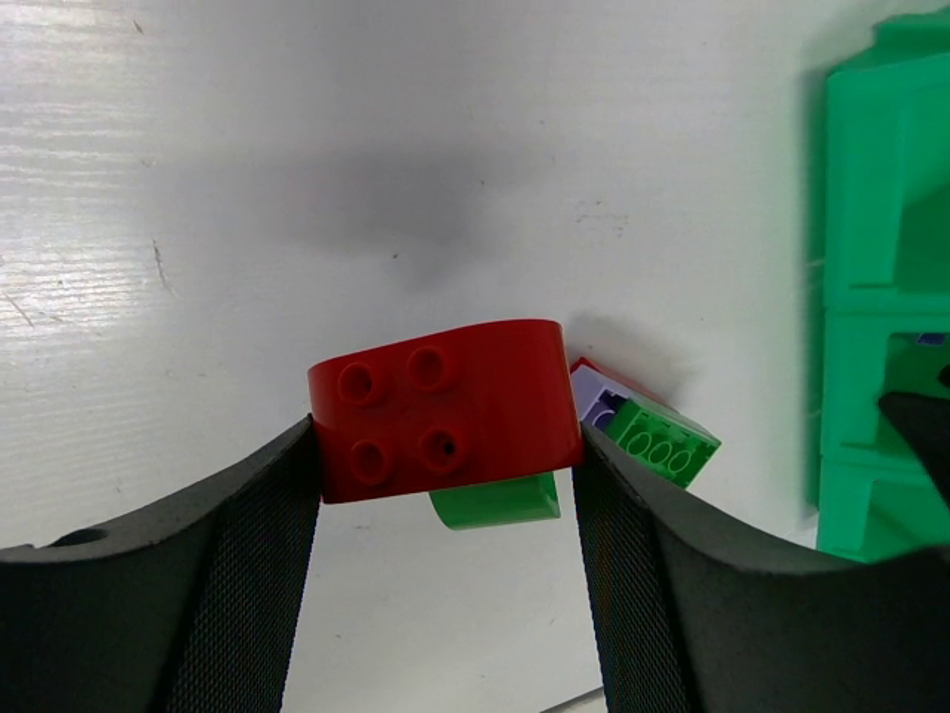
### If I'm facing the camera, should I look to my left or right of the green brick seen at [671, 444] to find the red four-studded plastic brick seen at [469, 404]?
right

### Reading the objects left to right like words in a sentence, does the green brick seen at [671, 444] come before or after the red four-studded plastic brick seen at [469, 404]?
after

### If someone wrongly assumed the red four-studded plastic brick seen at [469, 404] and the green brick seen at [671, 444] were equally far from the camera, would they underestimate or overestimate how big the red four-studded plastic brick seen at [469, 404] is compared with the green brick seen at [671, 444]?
overestimate

